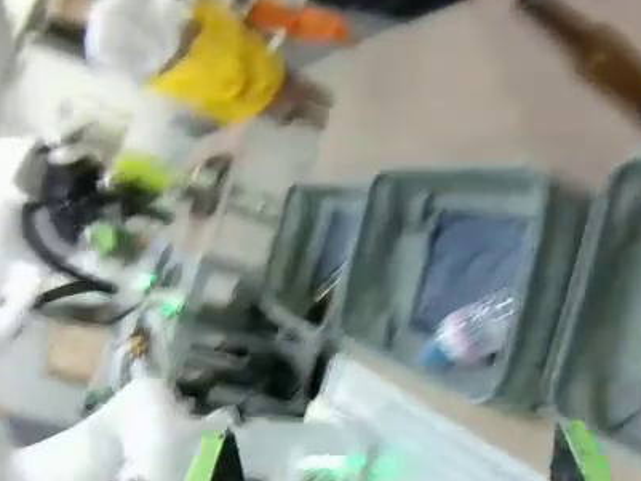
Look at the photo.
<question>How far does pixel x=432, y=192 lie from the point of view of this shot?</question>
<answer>27.6 inches from the camera.</answer>
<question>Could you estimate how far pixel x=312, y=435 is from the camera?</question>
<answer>39.6 inches from the camera.</answer>
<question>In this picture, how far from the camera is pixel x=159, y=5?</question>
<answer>Looks like 91.1 inches.</answer>
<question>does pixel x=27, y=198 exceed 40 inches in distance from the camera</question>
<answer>no</answer>
